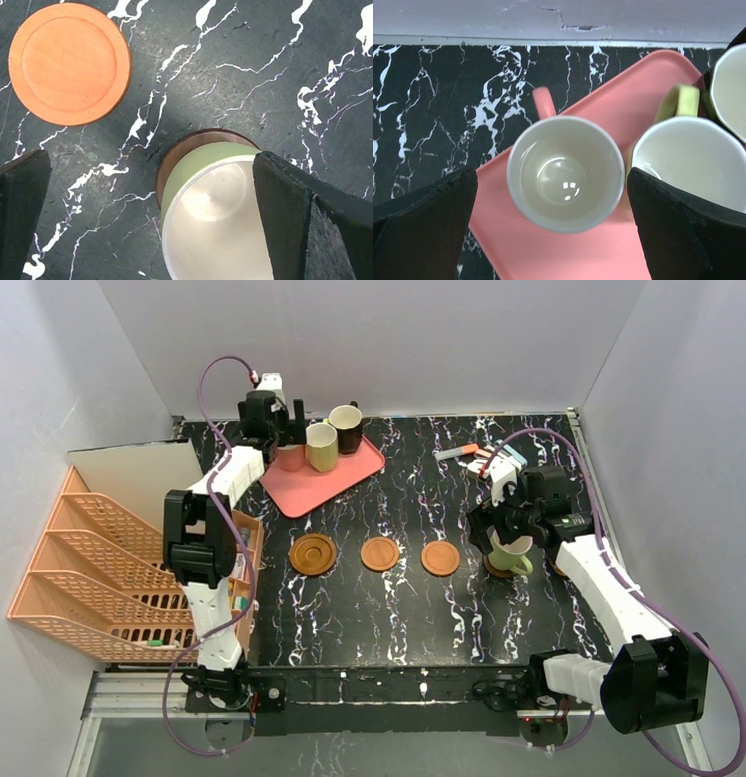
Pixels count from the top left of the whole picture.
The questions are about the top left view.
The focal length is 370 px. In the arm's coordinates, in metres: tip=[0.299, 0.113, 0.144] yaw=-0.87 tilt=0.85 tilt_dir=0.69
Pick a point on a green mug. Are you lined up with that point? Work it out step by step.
Green mug: at (224, 238)
Where the gripper would land, going straight down: (154, 134)
Offset right in the picture ~ 0.049 m
Offset up in the picture ~ -0.073 m
Picture right, in the arm's axes = (cos(yaw), sin(yaw)) = (cos(-0.87), sin(-0.87)) = (0.645, -0.764)
Picture up, in the arm's axes = (-sin(yaw), cos(yaw)) = (0.764, 0.645)
Move = offset right * picture right + offset up * picture up = 0.049 * (0.645, -0.764) + (-0.073) * (0.764, 0.645) = (-0.024, -0.085) m
Target = tip + move = (0.299, 0.113) + (-0.024, -0.085) = (0.275, 0.028) m
Distance to move = sqrt((-0.024)**2 + (-0.085)**2) = 0.088 m
Lined up (within 0.02 m)? 0.088 >= 0.02, so no
